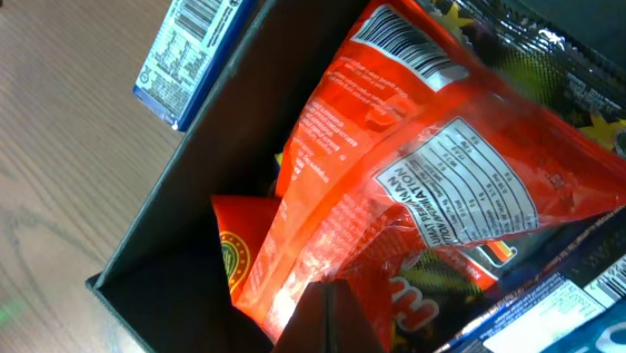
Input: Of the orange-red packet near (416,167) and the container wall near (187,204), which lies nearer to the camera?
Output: It's the orange-red packet.
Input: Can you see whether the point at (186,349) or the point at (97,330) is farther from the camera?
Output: The point at (97,330), by depth.
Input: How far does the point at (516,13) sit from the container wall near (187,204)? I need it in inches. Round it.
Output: 6 inches or so.
